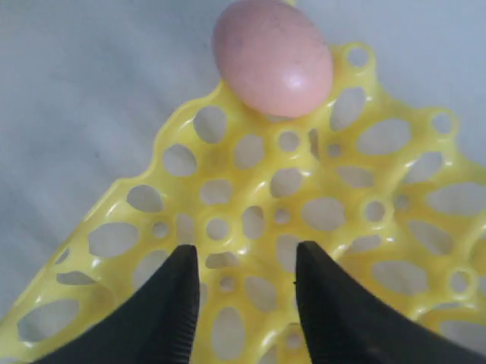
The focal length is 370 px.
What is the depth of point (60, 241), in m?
0.209
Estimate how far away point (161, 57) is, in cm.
21.8
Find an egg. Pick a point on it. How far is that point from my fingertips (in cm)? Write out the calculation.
Where the fingertips would meet: at (246, 272), depth ≈ 12.0 cm
Egg: at (274, 57), depth ≈ 15.1 cm
Ahead = object depth - fingertip depth = 15.1 - 12.0 = 3.1 cm
Right of the fingertips ≈ 1.2 cm
Down from the fingertips ≈ -7.8 cm
Straight-line distance = √(ahead² + right² + down²) = √(3.1² + 1.2² + (-7.8)²) = 8.5 cm
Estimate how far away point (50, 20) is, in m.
0.219
